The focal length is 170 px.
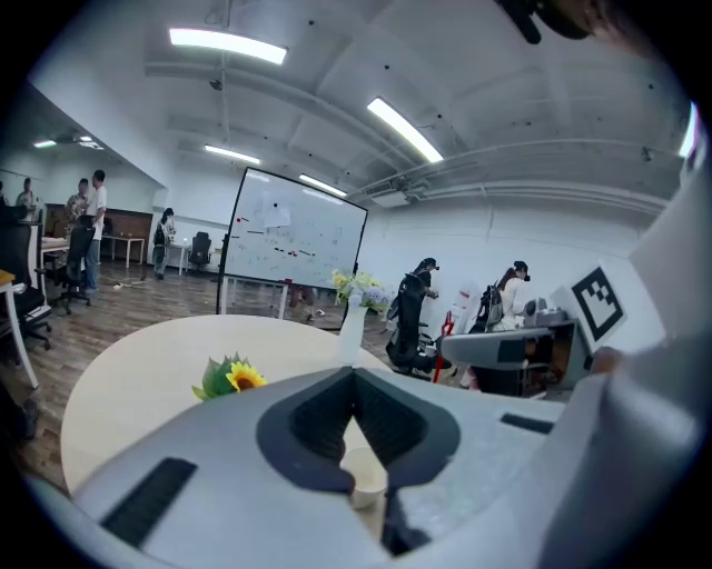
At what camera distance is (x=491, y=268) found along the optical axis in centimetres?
222.9

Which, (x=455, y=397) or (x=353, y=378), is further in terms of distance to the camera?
(x=353, y=378)

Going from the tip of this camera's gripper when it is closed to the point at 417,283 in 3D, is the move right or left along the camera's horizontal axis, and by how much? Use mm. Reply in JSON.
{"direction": "right", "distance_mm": 517}

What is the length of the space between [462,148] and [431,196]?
1037 mm

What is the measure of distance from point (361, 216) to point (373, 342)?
69.16 inches

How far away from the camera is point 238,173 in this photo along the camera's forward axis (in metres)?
3.35

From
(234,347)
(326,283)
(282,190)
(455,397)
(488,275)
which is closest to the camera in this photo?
(455,397)

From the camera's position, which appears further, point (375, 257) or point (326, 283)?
point (375, 257)

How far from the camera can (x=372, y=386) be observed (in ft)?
0.28

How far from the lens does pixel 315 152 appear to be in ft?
10.33

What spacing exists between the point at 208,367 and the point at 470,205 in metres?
3.77

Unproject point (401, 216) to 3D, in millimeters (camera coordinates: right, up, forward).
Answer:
(1140, 1693, 3877)

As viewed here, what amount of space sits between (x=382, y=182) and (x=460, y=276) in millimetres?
2468

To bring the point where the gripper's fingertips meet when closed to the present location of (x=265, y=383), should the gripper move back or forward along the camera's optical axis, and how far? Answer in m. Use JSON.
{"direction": "forward", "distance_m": 0.146}

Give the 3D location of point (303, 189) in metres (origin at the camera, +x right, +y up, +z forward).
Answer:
(-0.441, 0.817, 1.288)

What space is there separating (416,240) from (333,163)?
2713 millimetres

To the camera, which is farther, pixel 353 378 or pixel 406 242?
pixel 406 242

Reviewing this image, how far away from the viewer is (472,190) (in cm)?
217.4

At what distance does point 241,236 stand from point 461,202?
356.3cm

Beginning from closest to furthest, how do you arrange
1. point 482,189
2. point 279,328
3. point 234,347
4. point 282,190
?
point 234,347
point 279,328
point 282,190
point 482,189

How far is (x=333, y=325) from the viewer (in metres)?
2.80

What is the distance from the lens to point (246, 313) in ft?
7.59

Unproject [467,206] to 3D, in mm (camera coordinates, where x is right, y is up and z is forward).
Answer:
(2125, 1482, 2633)

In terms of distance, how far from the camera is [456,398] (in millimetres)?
61

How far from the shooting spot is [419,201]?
11.485 feet

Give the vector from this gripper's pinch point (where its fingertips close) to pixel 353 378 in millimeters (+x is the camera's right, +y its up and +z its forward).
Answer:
(-9, -7, -11)

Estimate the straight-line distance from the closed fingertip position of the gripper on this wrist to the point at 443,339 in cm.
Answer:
8.6
